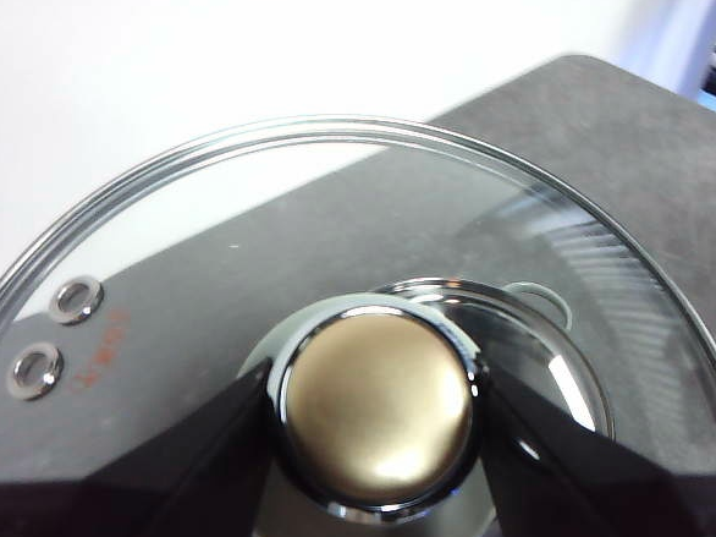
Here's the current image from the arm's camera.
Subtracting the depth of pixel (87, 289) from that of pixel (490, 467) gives -0.593 meters.
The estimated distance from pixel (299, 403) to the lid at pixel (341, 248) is 0.620 meters.
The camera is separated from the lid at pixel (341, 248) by 0.720 meters.
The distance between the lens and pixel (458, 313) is 0.476 meters.
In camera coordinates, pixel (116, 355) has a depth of 0.633 meters.
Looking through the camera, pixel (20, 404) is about 0.596 meters away.
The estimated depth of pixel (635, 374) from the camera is 0.573 meters.
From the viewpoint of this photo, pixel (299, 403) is 0.102 meters away.
